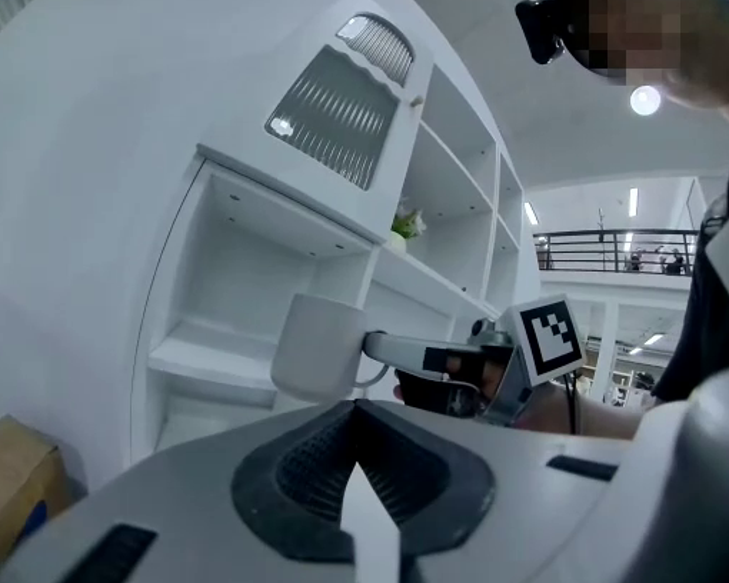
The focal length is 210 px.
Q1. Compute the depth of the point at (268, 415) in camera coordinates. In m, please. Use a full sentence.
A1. The point at (268, 415) sits 0.476 meters from the camera.

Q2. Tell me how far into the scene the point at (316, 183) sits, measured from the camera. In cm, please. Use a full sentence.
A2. Measured from the camera, the point at (316, 183) is 26.9 centimeters away.

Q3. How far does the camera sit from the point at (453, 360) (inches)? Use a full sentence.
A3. The point at (453, 360) is at a depth of 6.7 inches.

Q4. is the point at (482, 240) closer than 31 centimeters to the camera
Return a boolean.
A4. false

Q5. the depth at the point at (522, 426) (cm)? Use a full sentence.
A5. The range from the camera to the point at (522, 426) is 14.6 centimeters.

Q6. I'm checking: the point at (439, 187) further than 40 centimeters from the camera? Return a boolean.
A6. true

